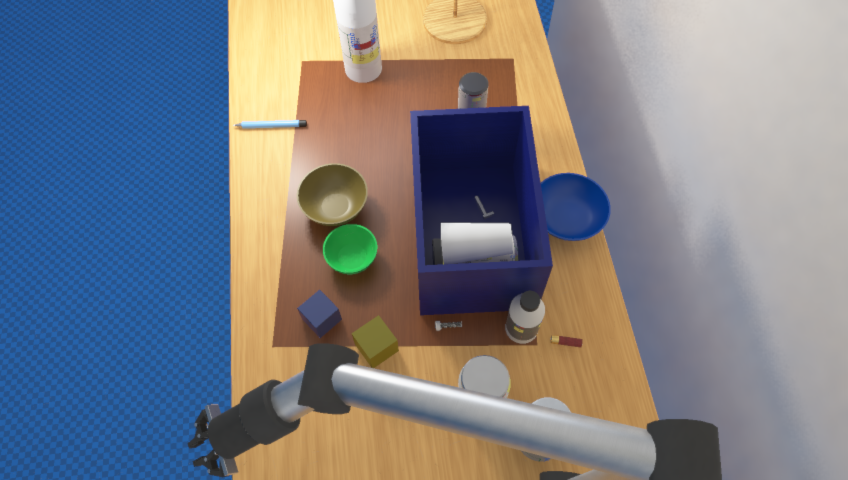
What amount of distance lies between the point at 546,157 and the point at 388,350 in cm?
49.1

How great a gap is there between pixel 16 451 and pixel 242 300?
1.13 meters

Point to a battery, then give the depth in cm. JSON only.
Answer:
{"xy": [566, 341], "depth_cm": 113.8}

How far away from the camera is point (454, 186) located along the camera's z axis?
1293 mm

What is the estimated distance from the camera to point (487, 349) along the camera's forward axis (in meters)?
1.15

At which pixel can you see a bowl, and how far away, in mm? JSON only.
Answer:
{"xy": [350, 249], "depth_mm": 1233}

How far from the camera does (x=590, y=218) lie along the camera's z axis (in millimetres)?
1253

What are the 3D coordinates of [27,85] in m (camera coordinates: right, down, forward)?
(-1.401, -0.546, 2.457)

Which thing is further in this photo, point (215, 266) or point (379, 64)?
point (215, 266)

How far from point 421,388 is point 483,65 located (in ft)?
2.84

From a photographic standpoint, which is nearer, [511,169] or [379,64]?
[511,169]

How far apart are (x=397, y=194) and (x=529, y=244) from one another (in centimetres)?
27.4

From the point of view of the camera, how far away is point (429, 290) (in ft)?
3.56

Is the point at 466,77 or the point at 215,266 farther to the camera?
the point at 215,266

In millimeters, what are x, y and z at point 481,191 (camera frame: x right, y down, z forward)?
(106, -90, 1287)

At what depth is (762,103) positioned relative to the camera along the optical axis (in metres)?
1.06

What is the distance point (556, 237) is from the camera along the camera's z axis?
120.6cm

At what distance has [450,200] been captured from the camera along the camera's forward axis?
1279 millimetres

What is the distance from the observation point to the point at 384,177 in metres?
1.31
